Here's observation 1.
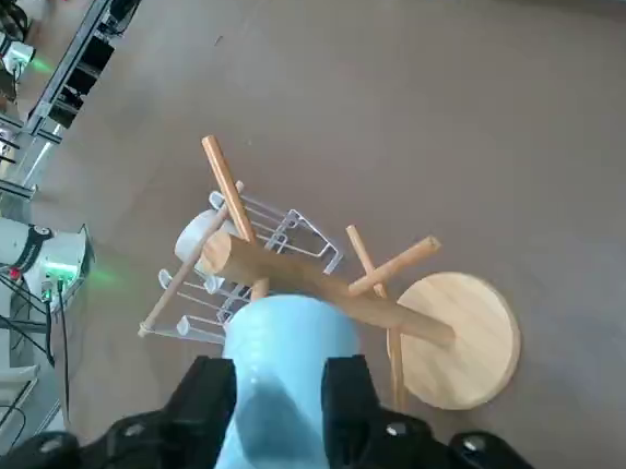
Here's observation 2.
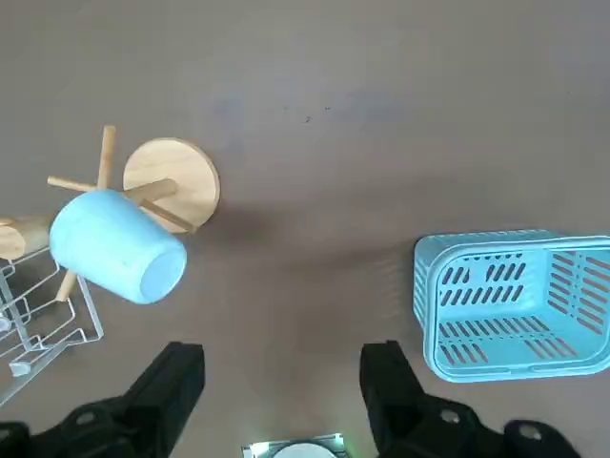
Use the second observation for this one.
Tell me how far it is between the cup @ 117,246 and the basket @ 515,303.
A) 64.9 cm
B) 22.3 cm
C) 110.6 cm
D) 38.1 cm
A
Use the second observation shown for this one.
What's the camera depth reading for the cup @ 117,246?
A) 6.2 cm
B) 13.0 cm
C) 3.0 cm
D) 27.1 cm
D
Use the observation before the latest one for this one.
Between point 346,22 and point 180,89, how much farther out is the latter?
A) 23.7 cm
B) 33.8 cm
B
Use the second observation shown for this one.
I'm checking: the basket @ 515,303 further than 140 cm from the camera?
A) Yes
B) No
B
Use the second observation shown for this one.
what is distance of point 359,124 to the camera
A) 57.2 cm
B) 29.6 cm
A
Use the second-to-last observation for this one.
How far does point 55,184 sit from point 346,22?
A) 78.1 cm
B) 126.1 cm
B
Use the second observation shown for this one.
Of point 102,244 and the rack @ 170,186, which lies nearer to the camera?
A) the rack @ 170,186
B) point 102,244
B
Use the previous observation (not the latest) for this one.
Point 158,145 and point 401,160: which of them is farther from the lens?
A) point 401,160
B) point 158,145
B
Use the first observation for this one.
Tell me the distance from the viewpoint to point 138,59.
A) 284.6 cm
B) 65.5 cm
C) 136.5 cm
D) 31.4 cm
C
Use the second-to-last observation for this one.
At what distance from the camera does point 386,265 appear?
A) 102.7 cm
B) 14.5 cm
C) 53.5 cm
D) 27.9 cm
D
